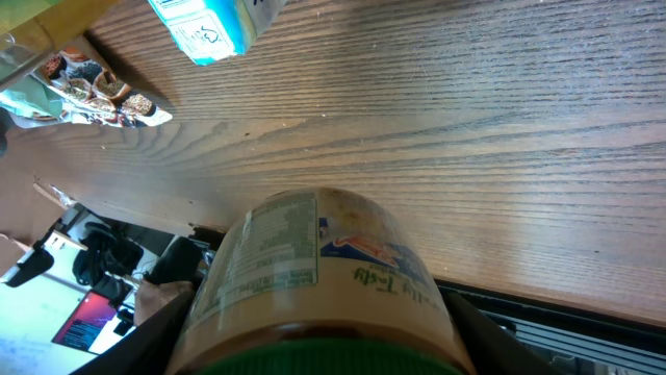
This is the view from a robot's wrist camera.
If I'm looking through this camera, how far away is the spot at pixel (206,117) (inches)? 9.4 in.
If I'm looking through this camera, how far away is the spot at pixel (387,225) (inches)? 3.7 in.
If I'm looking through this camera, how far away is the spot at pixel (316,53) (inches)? 6.2 in.
